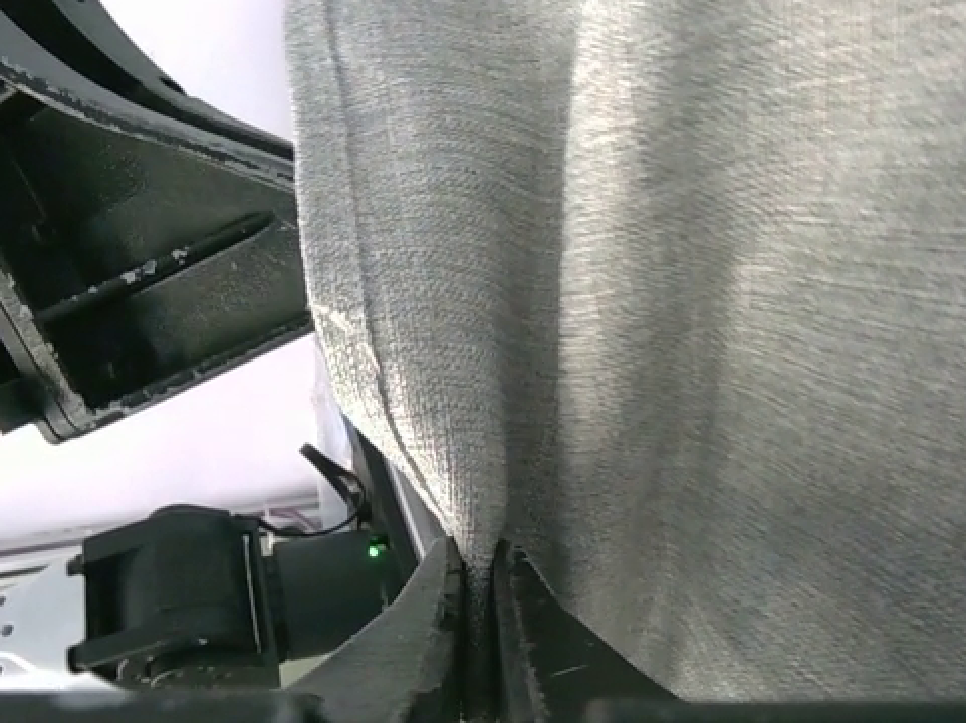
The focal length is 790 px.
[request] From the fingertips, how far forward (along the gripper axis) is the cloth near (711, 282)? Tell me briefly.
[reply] 22 mm in the pointing direction.
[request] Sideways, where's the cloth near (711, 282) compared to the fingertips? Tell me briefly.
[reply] It comes to 38 mm to the right.
